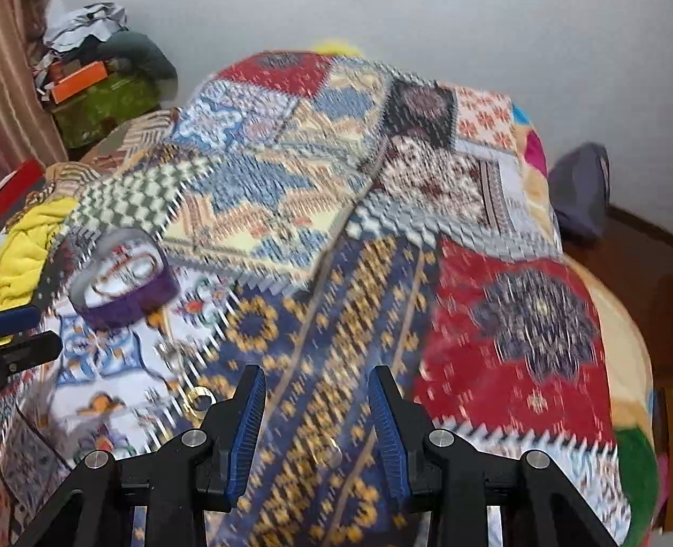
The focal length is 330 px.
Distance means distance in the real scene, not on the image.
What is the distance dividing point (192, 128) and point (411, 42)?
1061 millimetres

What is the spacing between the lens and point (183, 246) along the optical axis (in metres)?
0.293

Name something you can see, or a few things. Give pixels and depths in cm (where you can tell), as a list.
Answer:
- gold ring [199,397]
- tin [125,281]: 24.7 cm

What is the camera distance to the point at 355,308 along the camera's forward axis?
0.247 m

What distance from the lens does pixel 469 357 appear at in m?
0.204

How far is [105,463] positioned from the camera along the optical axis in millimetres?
55

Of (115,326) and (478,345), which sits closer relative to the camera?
(478,345)

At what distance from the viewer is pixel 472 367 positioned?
0.196m

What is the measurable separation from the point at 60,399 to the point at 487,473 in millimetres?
283

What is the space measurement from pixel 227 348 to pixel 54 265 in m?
0.267

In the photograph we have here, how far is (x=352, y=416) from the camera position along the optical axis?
0.207 metres

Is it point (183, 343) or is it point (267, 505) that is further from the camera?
point (183, 343)

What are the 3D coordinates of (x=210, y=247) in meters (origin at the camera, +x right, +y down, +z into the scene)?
(-0.112, -0.024, 0.280)

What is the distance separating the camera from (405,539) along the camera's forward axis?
0.395 ft

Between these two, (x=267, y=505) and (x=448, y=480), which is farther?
(x=267, y=505)

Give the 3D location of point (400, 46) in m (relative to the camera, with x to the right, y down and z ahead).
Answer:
(0.283, -0.948, 1.128)

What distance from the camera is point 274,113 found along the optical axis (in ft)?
1.968

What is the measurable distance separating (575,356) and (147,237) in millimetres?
370
